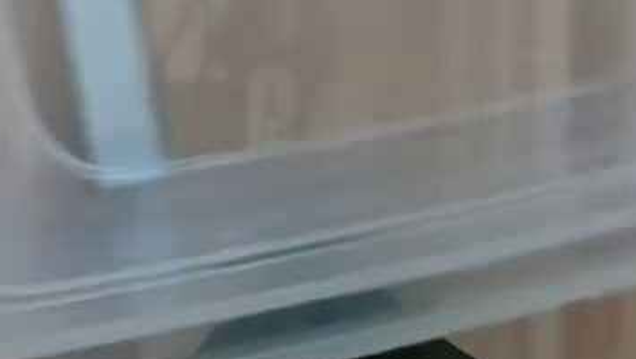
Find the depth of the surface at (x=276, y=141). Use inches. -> 4.5 in
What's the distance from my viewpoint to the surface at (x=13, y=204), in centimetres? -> 10.3 cm
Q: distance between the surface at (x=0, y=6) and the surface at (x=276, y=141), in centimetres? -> 5.5 cm
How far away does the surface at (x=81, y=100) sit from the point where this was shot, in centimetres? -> 10.3 cm
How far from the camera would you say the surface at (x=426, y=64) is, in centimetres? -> 12.1 cm
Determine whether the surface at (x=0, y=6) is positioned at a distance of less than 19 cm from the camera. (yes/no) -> yes
